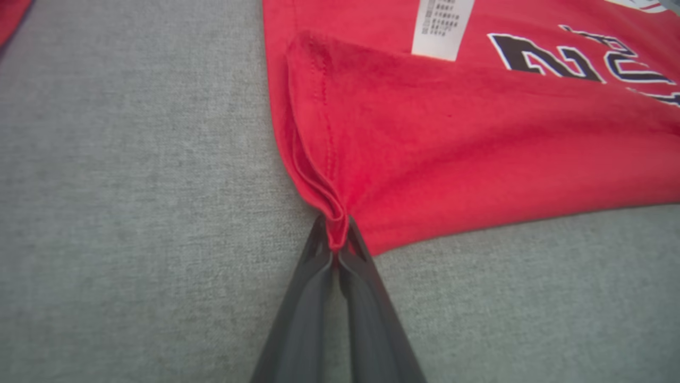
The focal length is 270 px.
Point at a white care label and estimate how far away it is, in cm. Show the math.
Pixel: (442, 17)
Edge pixels: (416, 22), (464, 30)
Apparent span = sqrt((464 - 416)^2 + (30 - 22)^2) = 49 px
Actual span ≈ 2.2 cm
Depth = focal length * actual span / apparent span = 270 * 2.2 / 49 = 12.1 cm
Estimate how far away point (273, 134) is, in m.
0.112
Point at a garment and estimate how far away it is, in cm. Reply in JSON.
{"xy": [435, 147], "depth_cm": 11.3}
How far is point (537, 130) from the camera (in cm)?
12.8
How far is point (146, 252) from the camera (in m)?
0.088
